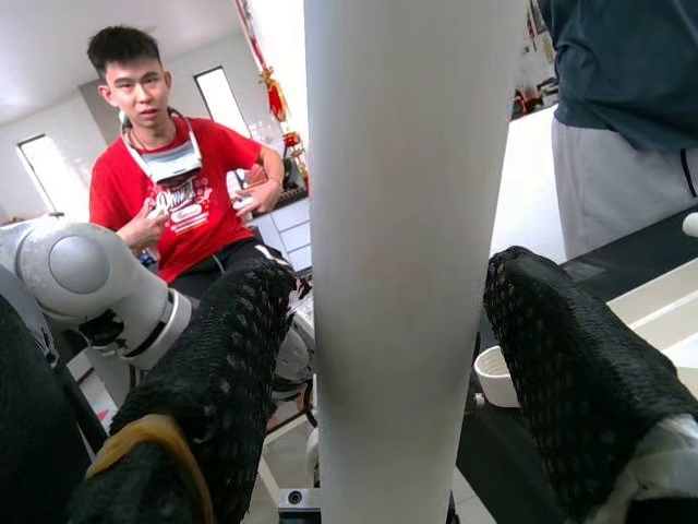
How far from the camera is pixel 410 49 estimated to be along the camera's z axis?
61 mm

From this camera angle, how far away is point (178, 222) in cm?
114.1

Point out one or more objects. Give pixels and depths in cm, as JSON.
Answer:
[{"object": "red shirt", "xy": [176, 187], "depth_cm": 112.8}, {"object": "leg", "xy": [409, 273], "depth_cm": 7.4}]

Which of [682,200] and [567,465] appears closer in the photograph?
[567,465]

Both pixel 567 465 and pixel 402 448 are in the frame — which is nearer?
pixel 567 465

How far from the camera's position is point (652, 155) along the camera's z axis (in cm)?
76.9

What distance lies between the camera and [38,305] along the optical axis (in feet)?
0.878

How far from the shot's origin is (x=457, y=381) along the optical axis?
8.7 centimetres

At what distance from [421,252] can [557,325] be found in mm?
24

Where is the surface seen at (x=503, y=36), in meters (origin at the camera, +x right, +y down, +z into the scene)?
(0.024, -0.034, 0.068)

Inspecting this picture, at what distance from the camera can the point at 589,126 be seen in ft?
2.590

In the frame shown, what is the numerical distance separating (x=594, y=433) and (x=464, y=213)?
0.036 metres

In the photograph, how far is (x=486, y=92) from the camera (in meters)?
0.066

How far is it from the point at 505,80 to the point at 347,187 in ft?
0.097

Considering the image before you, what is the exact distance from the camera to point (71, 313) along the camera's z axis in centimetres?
28.1

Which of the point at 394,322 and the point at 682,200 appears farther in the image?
the point at 682,200

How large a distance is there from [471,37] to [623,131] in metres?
0.843

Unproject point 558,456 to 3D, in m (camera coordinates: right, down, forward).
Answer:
(0.031, 0.029, 0.065)
